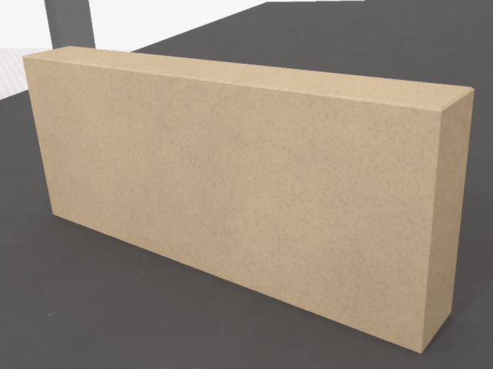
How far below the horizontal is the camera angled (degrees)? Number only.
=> 23
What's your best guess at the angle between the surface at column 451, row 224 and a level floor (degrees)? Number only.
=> 90
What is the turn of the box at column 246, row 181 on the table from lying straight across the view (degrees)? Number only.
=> 37
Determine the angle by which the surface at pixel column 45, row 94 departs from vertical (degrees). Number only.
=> 0
